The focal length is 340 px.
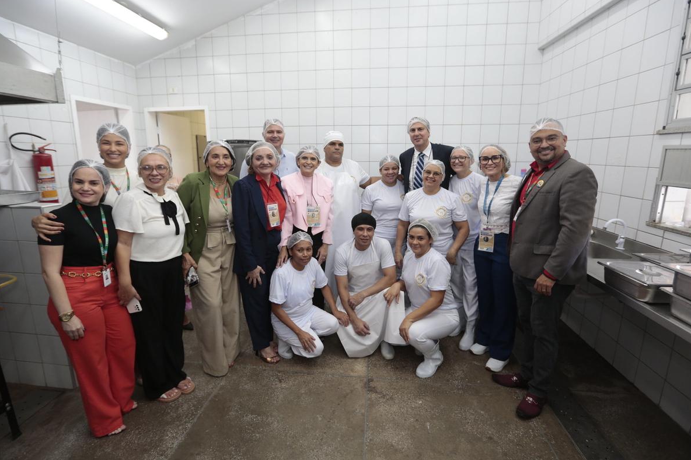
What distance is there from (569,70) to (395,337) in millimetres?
3180

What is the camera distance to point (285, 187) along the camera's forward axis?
104 inches

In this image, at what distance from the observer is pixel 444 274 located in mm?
2504

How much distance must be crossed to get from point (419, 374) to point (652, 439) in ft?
4.25

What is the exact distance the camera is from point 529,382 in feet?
7.19

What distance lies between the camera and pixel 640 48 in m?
2.54

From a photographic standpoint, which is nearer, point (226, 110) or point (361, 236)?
point (361, 236)

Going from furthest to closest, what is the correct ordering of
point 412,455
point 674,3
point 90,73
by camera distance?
point 90,73 → point 674,3 → point 412,455

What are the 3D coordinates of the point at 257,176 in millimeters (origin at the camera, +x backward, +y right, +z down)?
(-2394, -631, -379)

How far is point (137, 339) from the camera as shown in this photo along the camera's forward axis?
207 cm

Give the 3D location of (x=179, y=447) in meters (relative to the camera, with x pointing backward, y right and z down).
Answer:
(-1.88, -0.92, 1.21)

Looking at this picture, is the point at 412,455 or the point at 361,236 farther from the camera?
the point at 361,236

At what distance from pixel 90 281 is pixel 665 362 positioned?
3386 mm

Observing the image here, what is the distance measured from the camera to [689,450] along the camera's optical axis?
1.92 meters

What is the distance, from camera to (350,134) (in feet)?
14.5

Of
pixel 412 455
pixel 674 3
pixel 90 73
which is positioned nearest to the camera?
pixel 412 455

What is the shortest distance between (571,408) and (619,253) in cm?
115

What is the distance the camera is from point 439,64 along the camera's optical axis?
13.8 feet

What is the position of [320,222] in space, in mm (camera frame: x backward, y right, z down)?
(-2718, -207, -63)

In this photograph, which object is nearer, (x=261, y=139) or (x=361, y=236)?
(x=361, y=236)

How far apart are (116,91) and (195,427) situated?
164 inches

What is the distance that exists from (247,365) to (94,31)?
374 centimetres

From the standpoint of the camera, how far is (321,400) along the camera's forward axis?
2.25 metres
